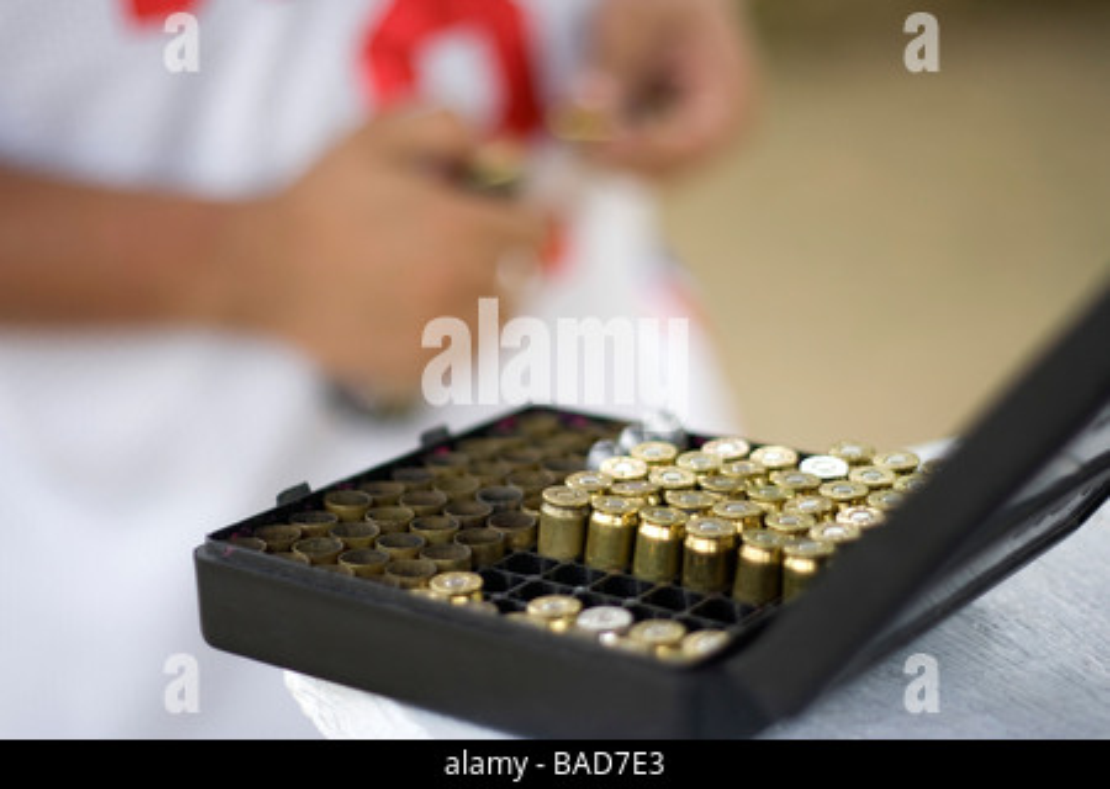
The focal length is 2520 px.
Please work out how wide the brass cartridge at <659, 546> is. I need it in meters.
0.011 m
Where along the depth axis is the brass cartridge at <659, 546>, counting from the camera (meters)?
0.604 m
